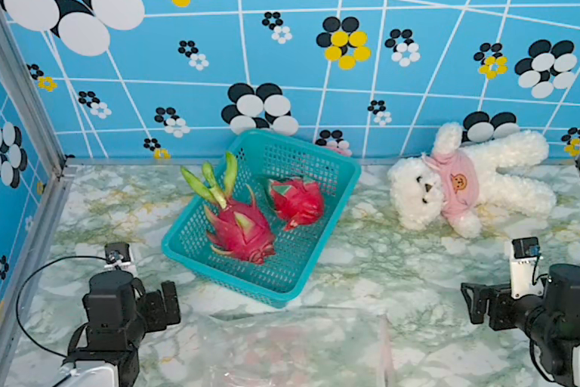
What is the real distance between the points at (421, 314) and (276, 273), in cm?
27.4
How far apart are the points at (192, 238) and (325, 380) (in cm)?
34.7
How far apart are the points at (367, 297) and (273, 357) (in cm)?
20.9
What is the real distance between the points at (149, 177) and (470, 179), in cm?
66.9
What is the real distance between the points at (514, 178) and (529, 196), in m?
0.05
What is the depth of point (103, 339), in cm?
71.2
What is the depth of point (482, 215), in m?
1.13
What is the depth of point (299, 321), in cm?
97.2
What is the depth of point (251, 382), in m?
0.91
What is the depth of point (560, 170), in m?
1.22
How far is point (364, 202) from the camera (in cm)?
116.1
